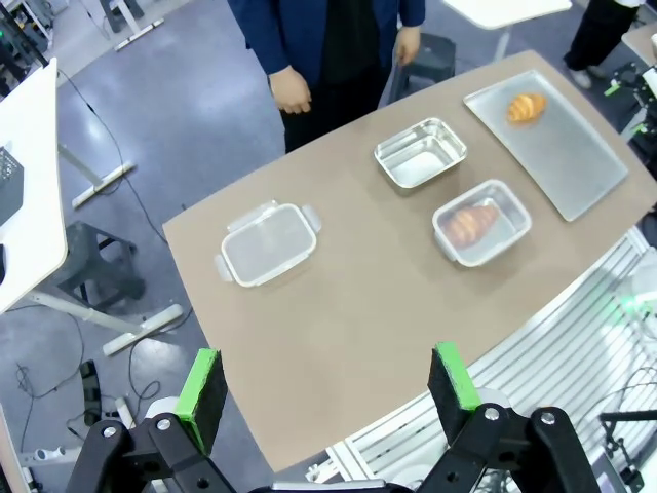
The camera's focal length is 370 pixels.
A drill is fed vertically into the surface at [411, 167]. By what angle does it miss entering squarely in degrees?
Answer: 3°
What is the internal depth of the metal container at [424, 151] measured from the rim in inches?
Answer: 2.1 inches
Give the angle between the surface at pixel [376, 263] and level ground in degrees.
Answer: 0°
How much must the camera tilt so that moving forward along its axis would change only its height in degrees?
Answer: 22°
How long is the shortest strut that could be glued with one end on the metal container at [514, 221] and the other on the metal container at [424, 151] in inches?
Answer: 2.5 inches
